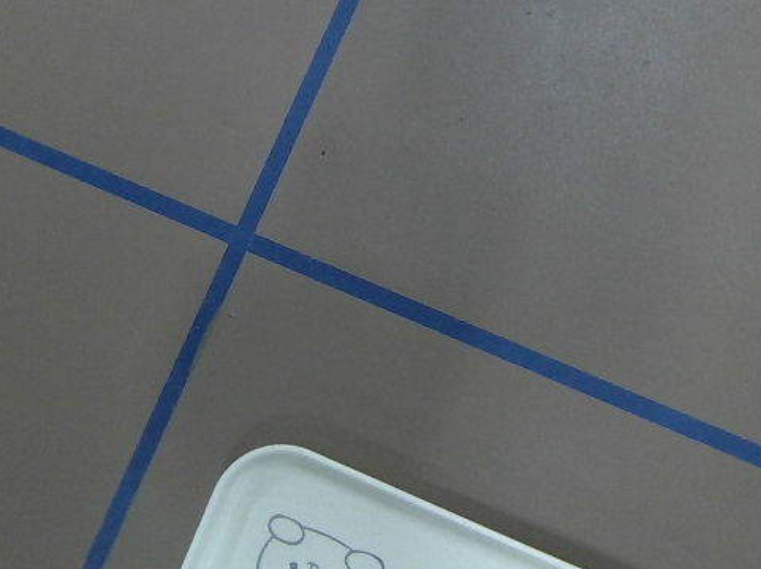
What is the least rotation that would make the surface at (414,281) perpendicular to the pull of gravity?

Approximately 0°.

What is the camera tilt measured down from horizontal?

Approximately 86°.

